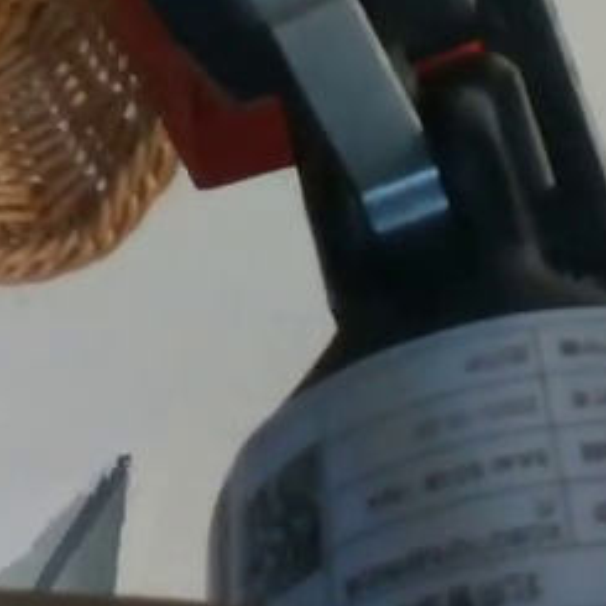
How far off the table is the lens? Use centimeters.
33.5 cm.
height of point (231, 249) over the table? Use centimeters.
0.0 cm.
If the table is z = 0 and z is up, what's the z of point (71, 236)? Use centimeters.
6.4 cm.
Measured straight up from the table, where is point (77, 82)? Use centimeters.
3.3 cm.
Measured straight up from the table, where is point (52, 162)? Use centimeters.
4.5 cm.
